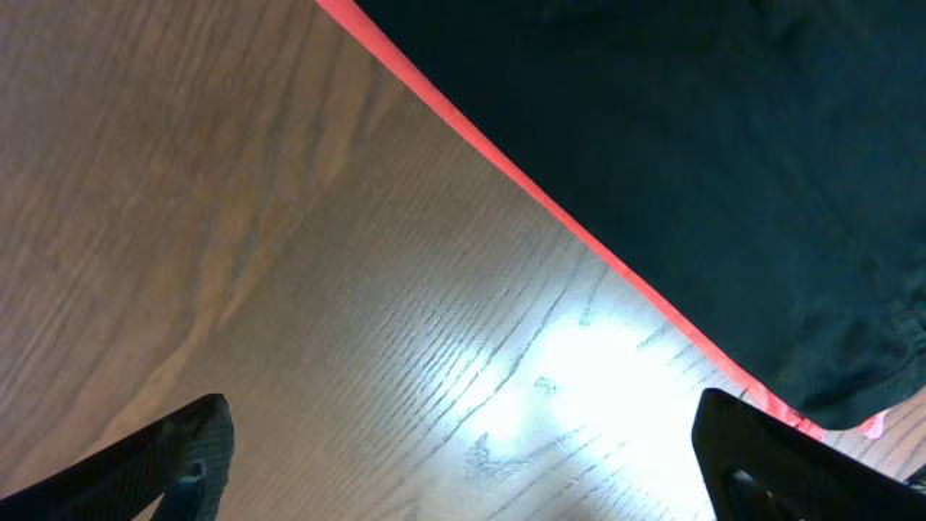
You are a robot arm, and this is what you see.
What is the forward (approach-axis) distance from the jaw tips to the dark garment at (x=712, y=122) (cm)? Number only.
19.9
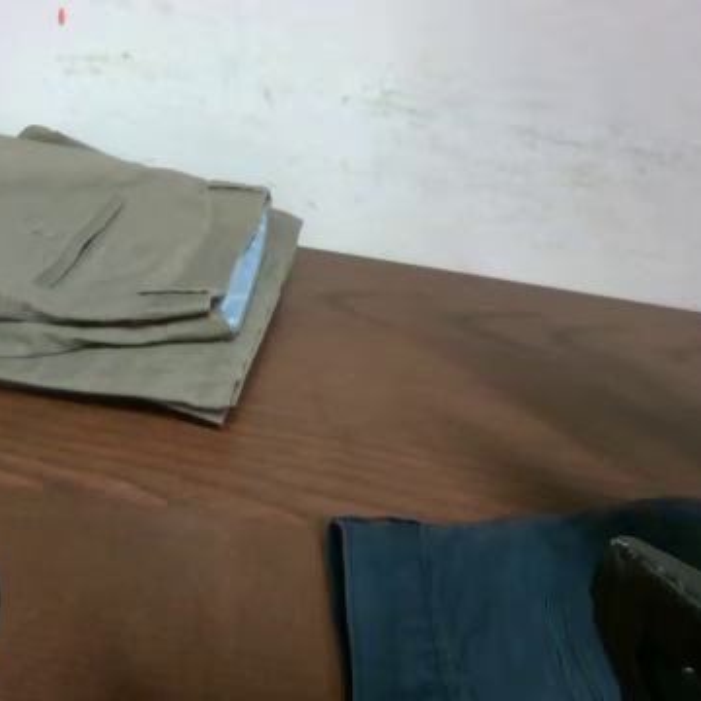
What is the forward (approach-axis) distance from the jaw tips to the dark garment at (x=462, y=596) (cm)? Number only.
14.0
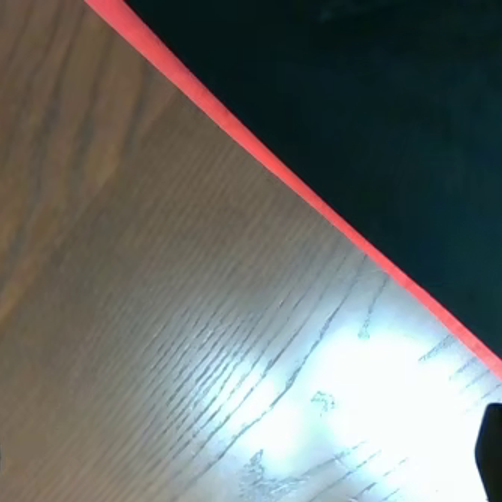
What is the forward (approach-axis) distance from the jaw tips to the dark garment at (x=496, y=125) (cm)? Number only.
19.9
